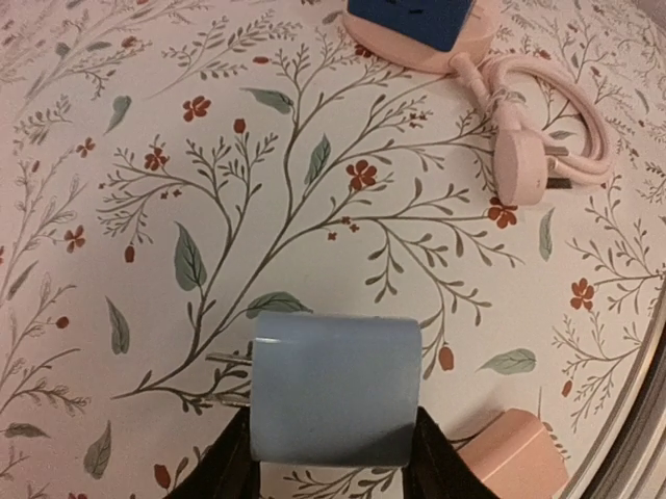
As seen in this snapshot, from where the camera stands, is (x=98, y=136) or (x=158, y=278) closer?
(x=158, y=278)

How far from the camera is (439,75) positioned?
0.621ft

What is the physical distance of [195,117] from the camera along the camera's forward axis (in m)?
0.170

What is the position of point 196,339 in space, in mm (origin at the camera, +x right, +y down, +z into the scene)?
(-56, 40, 138)

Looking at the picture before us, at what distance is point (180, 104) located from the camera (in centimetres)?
17.3

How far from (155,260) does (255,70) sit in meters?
0.118

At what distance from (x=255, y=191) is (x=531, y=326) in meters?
0.144

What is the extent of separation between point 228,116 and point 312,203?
67 millimetres

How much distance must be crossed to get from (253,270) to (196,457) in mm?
85

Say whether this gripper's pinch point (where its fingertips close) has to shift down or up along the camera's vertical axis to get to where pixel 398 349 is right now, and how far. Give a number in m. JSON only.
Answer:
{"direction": "up", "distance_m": 0.027}

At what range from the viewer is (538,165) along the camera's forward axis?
0.133 meters

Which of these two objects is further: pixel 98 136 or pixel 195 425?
pixel 98 136

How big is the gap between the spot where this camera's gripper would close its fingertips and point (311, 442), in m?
0.015

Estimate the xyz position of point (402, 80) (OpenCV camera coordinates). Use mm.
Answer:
(41, -94, 186)

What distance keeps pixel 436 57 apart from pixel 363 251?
0.120 m

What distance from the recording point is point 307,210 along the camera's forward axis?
15.8cm

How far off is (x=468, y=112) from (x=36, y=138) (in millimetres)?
263

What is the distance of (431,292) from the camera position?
0.491ft

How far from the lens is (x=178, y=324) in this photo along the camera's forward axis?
0.456 ft

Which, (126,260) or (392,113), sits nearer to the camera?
(126,260)

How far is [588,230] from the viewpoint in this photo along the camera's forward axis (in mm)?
165

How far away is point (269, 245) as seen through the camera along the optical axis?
152 mm

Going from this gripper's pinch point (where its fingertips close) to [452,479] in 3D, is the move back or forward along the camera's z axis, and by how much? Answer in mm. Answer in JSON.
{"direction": "back", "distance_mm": 34}

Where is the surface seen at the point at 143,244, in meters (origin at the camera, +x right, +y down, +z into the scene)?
(-0.086, 0.000, 0.148)

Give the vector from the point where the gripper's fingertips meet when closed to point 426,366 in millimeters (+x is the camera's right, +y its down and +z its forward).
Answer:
(40, -1, 47)
